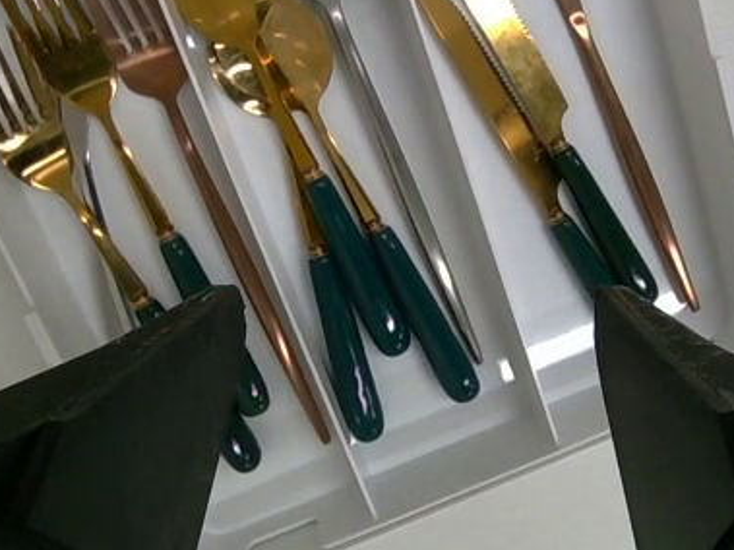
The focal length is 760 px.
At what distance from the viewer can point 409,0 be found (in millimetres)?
272

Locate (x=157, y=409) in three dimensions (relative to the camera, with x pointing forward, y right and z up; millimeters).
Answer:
(112, -29, -19)

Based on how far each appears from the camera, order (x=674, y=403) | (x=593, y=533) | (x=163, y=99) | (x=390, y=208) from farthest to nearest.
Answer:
(x=593, y=533)
(x=390, y=208)
(x=163, y=99)
(x=674, y=403)

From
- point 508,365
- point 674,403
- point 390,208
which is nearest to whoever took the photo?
point 674,403

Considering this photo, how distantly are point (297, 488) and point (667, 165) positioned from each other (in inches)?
8.37

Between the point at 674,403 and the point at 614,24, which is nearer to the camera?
the point at 674,403

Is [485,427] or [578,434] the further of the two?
[485,427]

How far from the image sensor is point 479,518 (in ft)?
1.180

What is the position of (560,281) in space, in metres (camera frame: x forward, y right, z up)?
(0.323, 0.084, -0.003)

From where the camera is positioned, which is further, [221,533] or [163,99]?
[221,533]

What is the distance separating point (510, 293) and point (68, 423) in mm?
250

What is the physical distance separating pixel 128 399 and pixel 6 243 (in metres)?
0.192

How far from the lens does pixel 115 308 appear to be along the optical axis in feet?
1.009

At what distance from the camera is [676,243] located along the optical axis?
12.53 inches

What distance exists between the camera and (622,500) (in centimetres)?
36.5

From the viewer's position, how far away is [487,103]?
297mm

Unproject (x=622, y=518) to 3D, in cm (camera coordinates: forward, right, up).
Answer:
(36.8, 12.5, -11.9)

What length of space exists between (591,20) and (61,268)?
231mm

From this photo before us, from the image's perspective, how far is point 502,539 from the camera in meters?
0.365

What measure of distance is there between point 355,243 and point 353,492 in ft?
0.360

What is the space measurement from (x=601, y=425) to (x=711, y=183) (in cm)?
11.3

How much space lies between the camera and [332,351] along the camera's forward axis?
315 millimetres

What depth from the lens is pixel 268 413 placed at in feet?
1.078
